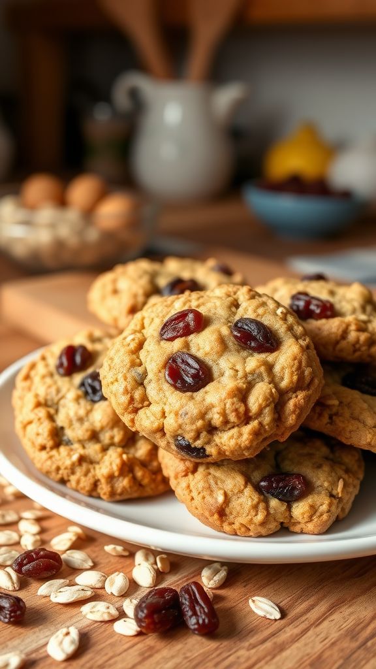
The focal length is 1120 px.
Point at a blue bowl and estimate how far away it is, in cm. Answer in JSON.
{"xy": [301, 212], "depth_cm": 115.6}
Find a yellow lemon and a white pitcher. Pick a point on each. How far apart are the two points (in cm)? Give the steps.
Yellow lemon: at (299, 156), depth ≈ 135.3 cm
White pitcher: at (181, 136), depth ≈ 135.1 cm
Gap across the image ≈ 14.5 cm
Depth gap = 135.3 − 135.1 = 0.2 cm
Distance = √(gap across the image² + depth gap²) = √(14.5² + 0.2²) = 14.5 cm
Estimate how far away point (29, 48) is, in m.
1.592
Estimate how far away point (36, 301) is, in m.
0.883
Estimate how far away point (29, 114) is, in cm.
164.3
